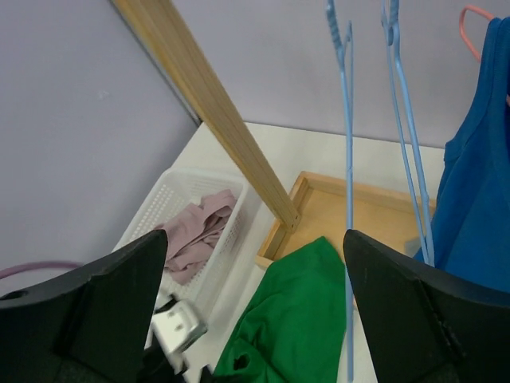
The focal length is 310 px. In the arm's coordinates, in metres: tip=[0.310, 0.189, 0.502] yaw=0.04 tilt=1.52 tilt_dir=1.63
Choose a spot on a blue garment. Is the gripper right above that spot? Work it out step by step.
Blue garment: pixel (472, 217)
Going straight down, the gripper lands at: (359, 371)
Offset right in the image ≈ 0.181 m
Offset up in the image ≈ 0.126 m
Image right, in the arm's axes = (cos(yaw), sin(yaw)) = (cos(0.04), sin(0.04)) = (0.999, 0.040)
Image up, in the arm's axes = (-sin(yaw), cos(yaw)) = (-0.040, 0.999)
Move = offset right * image right + offset up * image up = 0.181 * (0.999, 0.040) + 0.126 * (-0.040, 0.999) = (0.176, 0.133) m
Target = tip + move = (0.310, 0.189) + (0.176, 0.133) = (0.486, 0.322) m
Length of the move = sqrt(0.176^2 + 0.133^2) = 0.221 m
Lined up (within 0.02 m)? 0.221 >= 0.02, so no
